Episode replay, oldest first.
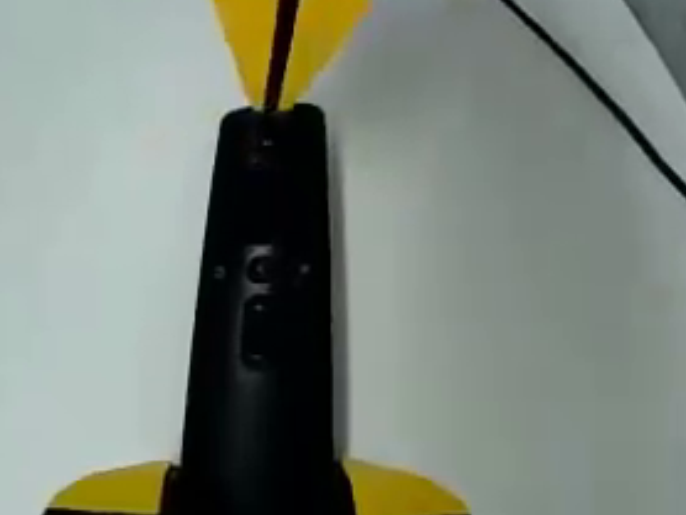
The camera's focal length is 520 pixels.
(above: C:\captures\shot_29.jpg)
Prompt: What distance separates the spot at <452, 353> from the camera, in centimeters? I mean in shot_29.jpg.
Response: about 15.9 cm

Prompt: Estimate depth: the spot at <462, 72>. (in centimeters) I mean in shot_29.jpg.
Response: about 22.9 cm

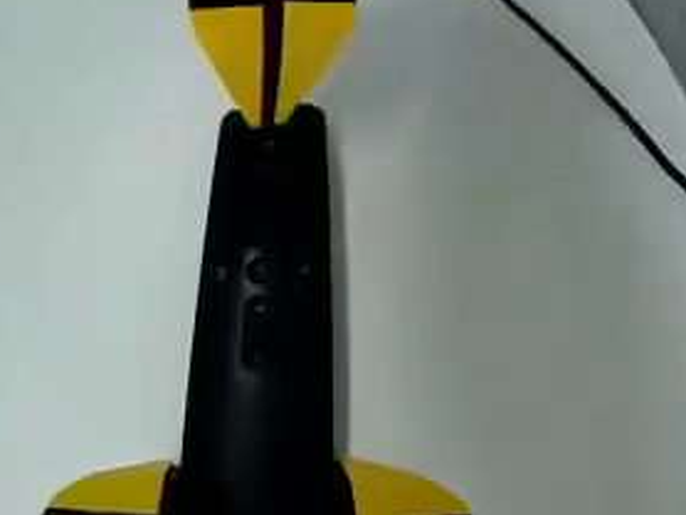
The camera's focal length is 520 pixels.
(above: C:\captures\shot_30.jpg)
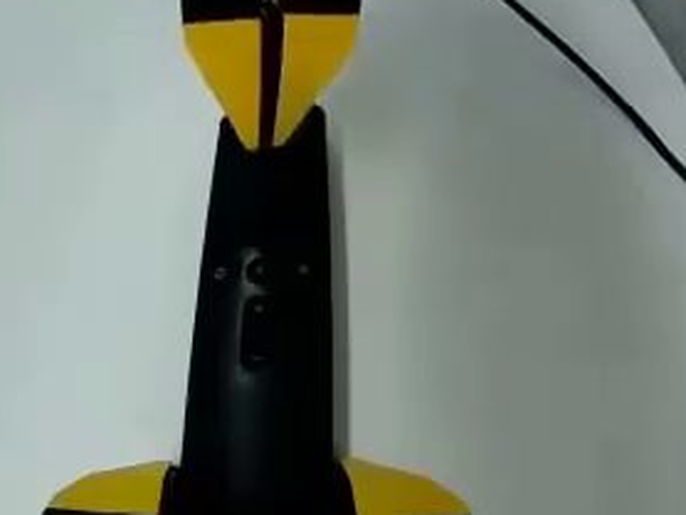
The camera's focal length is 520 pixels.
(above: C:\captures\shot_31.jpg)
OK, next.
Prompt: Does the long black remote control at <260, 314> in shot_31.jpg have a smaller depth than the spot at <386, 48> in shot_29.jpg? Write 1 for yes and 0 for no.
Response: 1

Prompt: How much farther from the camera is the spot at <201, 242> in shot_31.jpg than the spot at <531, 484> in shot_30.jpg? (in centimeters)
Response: 3.2 cm

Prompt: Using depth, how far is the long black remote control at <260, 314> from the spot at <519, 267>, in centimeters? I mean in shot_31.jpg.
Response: about 8.9 cm

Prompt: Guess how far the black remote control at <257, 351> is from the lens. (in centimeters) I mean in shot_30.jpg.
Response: about 14.7 cm

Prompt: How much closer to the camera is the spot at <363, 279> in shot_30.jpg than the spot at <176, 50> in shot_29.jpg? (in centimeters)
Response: 5.0 cm

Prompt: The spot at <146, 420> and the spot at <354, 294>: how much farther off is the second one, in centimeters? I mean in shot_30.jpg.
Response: about 2.8 cm

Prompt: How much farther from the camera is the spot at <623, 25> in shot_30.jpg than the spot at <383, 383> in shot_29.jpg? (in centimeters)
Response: 11.7 cm

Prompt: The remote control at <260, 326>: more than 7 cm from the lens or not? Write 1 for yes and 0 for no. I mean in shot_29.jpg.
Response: 1

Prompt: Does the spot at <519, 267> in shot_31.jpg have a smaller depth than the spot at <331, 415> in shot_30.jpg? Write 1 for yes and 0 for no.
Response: 0

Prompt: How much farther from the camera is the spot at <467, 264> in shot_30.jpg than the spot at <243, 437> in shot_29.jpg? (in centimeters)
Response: 4.1 cm

